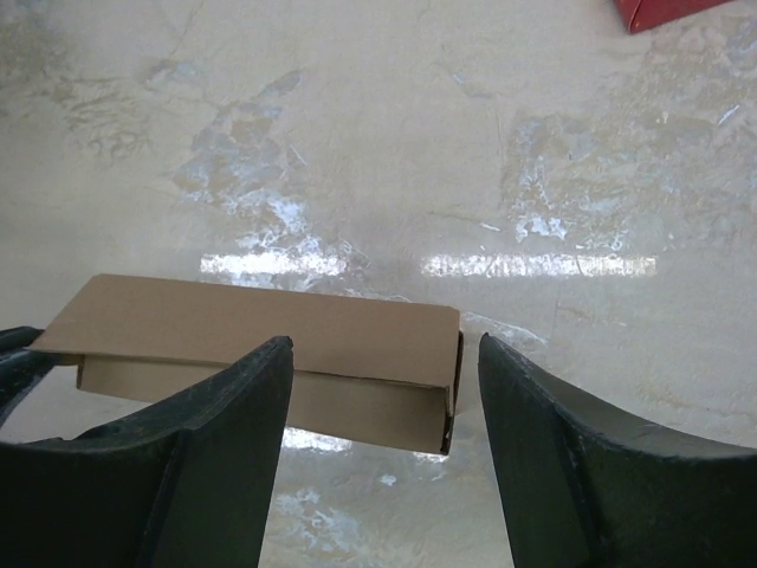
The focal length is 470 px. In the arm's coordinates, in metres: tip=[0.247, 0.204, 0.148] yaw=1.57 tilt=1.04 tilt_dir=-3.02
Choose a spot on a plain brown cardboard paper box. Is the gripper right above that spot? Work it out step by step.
Plain brown cardboard paper box: pixel (376, 363)
Going straight down, the gripper lands at: (403, 349)
Offset right in the picture ≈ -0.010 m
Offset up in the picture ≈ -0.005 m
Picture right, in the arm's axes = (cos(yaw), sin(yaw)) = (cos(1.57), sin(1.57)) = (0.001, 1.000)
Picture up, in the arm's axes = (-sin(yaw), cos(yaw)) = (-1.000, 0.001)
Move = offset right × picture right + offset up × picture up = -0.010 × (0.001, 1.000) + (-0.005) × (-1.000, 0.001) = (0.005, -0.010) m
Target = tip + move = (0.247, 0.204) + (0.005, -0.010) = (0.252, 0.194) m
Distance to move = √(0.005² + (-0.010)²) = 0.011 m
Lined up (within 0.02 m)? 0.011 < 0.02, so yes
